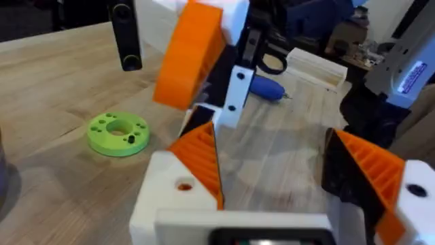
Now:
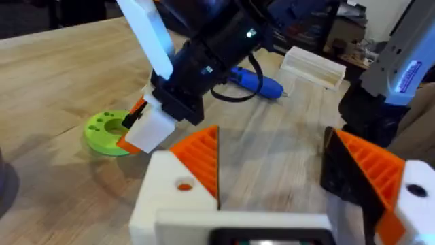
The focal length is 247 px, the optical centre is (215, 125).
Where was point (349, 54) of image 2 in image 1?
[350, 55]
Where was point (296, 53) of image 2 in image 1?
[298, 54]
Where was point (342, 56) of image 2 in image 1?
[343, 57]
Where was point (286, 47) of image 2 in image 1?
[287, 48]
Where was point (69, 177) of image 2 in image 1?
[71, 178]
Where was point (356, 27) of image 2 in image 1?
[358, 28]
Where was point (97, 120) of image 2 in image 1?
[99, 121]
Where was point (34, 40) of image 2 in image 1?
[37, 42]
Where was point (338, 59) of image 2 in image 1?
[339, 60]
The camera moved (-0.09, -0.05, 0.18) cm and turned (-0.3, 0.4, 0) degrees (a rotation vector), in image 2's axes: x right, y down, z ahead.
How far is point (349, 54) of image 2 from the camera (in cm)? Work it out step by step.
In image 1: (350, 55)
Lens distortion: small
Corrected for the turn = (350, 55) rotated by (0.3, -0.4, 0) degrees = (348, 54)
Parallax in x = 348 - 349 = -1 px, too small to triangulate
Depth ≈ 160.6 cm
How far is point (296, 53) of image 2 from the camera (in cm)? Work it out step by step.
In image 1: (298, 54)
Lens distortion: small
Corrected for the turn = (298, 54) rotated by (0.3, -0.4, 0) degrees = (296, 53)
Parallax in x = 296 - 296 = 0 px, too small to triangulate
Depth ≈ 79.1 cm
